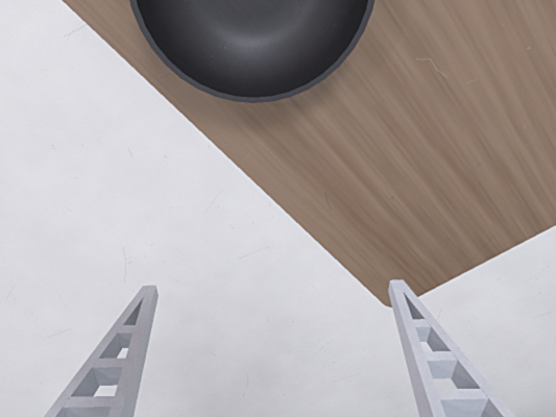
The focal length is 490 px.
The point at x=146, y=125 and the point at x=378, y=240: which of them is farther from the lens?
point at x=378, y=240
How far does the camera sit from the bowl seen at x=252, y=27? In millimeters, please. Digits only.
262
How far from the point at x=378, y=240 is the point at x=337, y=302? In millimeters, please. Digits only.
72
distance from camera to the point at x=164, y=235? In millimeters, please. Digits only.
351
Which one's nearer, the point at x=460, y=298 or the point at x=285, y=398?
point at x=460, y=298
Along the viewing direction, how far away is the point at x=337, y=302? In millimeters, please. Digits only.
404
